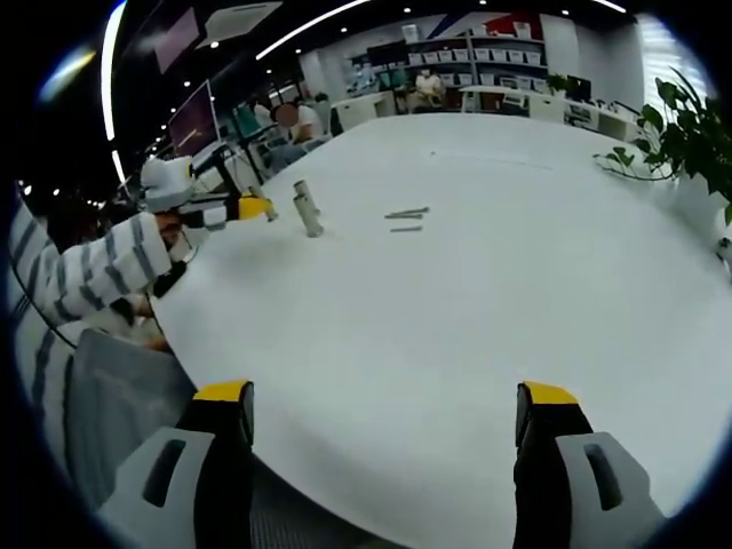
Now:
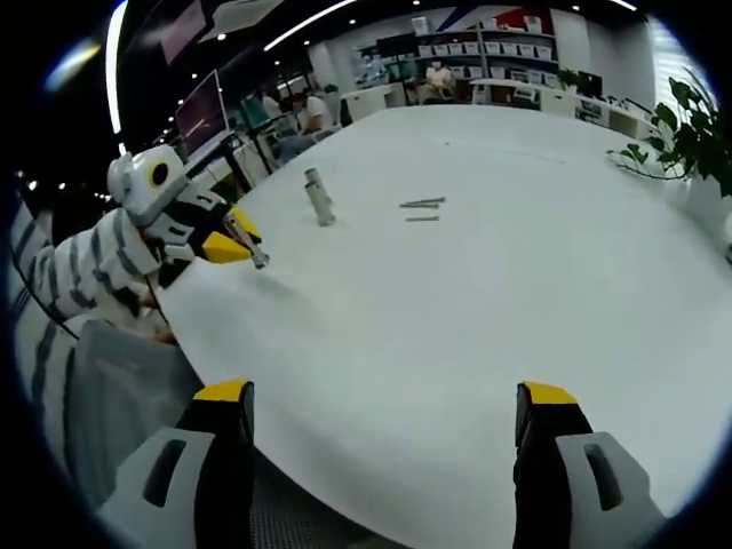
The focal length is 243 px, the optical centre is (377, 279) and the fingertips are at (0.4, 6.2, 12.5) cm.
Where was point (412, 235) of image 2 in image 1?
[399, 244]
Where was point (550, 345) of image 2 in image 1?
[541, 348]
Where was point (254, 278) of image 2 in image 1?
[246, 288]
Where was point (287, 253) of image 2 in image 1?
[278, 264]
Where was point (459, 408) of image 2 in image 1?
[452, 412]
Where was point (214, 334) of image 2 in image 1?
[209, 342]
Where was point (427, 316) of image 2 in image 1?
[412, 322]
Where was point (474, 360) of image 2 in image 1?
[464, 365]
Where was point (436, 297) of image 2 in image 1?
[421, 305]
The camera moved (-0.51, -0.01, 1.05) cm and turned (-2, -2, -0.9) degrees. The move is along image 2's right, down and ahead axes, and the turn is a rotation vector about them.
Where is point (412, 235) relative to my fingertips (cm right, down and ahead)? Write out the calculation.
Match in image 1: (399, 244)
Lens distortion: small
Without the rotation = (399, 244) rotated by (2, 2, 0.9) degrees = (408, 236)
Disparity in x = 408 - 412 = -4 px, too small to triangulate
Depth: about 27.3 cm
Right of the camera: about 4.0 cm
Down from the camera: about -5.1 cm
Offset = (right, down, depth) - fingertips = (4.0, -5.1, 27.3) - (0.4, 6.2, 12.5) = (3.6, -11.3, 14.8) cm
Would the fingertips close on that exact spot? no
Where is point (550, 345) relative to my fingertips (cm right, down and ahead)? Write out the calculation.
Match in image 1: (541, 348)
Lens distortion: too large to triangulate
Depth: about 14.9 cm
Right of the camera: about 13.5 cm
Down from the camera: about 5.2 cm
Offset = (right, down, depth) - fingertips = (13.5, 5.2, 14.9) - (0.4, 6.2, 12.5) = (13.1, -1.0, 2.4) cm
Would the fingertips close on that exact spot? no
